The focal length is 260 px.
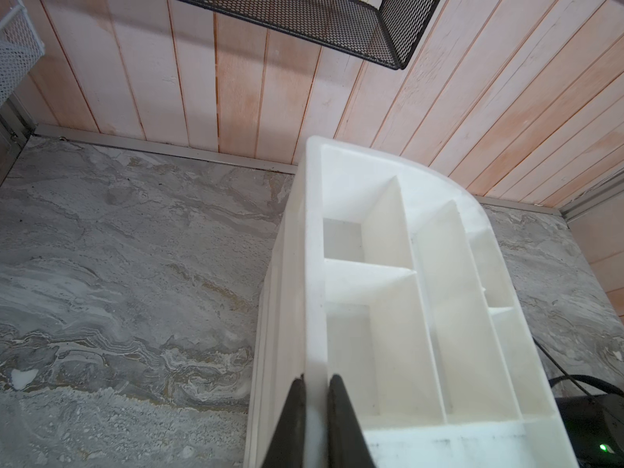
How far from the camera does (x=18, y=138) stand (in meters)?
0.379

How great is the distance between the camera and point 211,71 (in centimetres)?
37.6

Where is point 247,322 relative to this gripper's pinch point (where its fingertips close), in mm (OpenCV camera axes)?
(-85, 56, 247)

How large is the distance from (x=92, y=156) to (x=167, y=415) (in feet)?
1.166

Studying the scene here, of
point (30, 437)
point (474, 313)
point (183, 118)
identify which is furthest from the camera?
point (183, 118)

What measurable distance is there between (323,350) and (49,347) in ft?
1.129

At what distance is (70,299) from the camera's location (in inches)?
12.01

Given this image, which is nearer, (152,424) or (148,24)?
(152,424)

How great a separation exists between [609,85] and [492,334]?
53.5 centimetres

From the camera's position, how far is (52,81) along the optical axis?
0.374 m

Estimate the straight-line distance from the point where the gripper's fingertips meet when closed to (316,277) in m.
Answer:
0.039

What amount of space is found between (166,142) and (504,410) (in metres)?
0.537

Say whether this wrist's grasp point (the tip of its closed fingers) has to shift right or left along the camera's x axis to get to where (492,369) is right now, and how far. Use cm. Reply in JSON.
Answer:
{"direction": "right", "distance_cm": 11.5}

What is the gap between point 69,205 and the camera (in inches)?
13.95

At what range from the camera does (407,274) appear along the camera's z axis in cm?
17.2

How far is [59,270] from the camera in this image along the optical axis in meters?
0.316

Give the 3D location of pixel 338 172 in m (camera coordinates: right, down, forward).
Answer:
(0.019, -0.041, 0.189)

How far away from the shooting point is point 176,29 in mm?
335

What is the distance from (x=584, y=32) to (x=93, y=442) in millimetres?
752

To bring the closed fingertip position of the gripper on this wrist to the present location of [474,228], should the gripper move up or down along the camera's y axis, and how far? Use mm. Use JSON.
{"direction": "up", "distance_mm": 56}

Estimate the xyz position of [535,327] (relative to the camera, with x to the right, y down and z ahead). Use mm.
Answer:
(404, 158, 460)

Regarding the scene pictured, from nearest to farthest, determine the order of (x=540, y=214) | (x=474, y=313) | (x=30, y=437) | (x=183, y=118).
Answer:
(x=474, y=313), (x=30, y=437), (x=183, y=118), (x=540, y=214)

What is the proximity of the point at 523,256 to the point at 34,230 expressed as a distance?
0.816 m

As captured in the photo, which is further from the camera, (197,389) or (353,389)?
(197,389)

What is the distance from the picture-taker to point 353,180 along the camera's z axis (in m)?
0.196

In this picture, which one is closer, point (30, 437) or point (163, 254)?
point (30, 437)

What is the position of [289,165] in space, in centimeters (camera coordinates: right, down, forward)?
(-4.2, -11.9, 49.6)
